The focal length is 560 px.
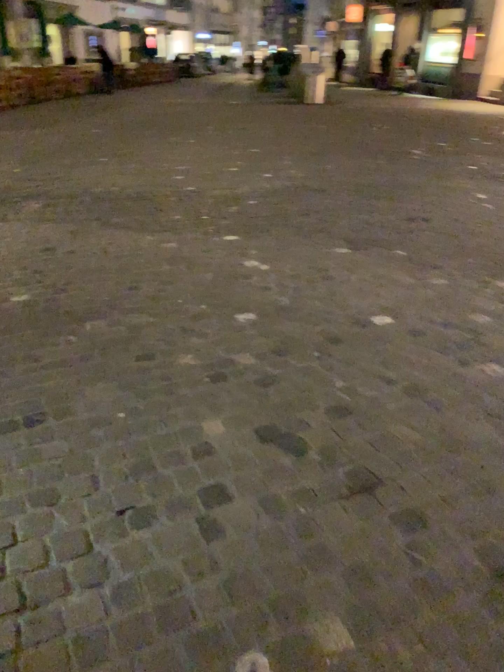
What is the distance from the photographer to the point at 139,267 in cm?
352

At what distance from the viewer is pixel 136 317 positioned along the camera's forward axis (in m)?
2.87

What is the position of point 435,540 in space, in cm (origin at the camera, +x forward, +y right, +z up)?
(158, 52, -60)

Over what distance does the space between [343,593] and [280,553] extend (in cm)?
20

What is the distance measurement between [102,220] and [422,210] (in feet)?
8.64

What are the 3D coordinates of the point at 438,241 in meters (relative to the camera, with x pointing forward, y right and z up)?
(3.97, 1.34, 0.62)

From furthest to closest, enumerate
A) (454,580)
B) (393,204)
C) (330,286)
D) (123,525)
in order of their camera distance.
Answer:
(393,204) → (330,286) → (123,525) → (454,580)

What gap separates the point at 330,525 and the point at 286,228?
295cm

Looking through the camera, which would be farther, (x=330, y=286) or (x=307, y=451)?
(x=330, y=286)

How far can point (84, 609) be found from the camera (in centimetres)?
137

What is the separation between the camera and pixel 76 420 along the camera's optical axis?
2074 millimetres

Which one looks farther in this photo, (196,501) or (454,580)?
(196,501)

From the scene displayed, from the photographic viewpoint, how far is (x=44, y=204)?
485cm

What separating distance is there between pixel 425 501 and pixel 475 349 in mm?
1101

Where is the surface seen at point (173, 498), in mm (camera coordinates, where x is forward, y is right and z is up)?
(1707, -238, -521)

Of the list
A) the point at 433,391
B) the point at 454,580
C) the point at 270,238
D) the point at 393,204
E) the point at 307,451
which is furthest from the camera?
the point at 393,204

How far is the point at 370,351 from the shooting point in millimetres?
2551

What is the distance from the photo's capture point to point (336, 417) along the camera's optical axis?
6.90 feet

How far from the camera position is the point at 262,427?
204 cm

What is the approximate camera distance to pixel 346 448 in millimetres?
1938

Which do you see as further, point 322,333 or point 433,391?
point 322,333

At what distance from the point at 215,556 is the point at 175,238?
2857 mm

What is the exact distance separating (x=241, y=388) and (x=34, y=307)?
4.56ft
